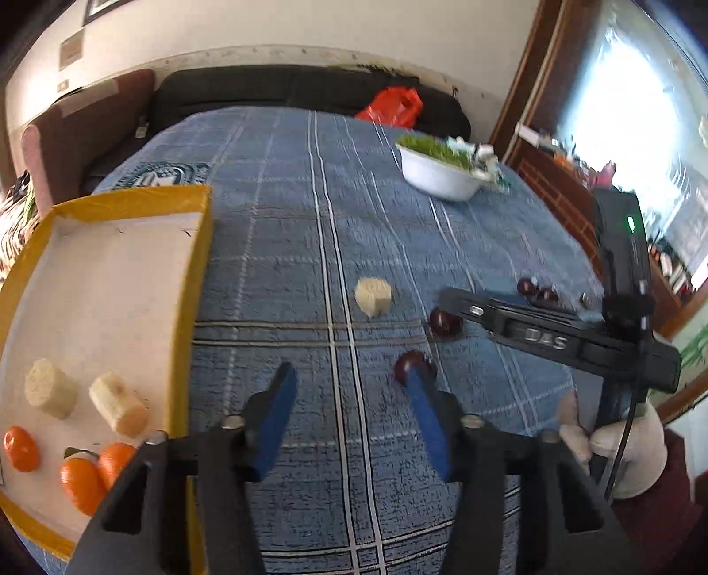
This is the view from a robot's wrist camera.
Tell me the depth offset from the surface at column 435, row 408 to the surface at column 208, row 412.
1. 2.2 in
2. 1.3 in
1. 2.2 in
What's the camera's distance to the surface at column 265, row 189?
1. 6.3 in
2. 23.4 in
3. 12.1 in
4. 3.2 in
3. 12.1 in
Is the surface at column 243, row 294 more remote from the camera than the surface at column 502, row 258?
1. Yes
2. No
2. No
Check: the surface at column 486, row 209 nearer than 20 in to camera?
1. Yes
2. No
1. Yes
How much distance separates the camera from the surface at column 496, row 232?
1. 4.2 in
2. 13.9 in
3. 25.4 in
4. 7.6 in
2. 13.9 in
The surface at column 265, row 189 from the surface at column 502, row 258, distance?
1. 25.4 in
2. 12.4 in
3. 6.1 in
2. 12.4 in
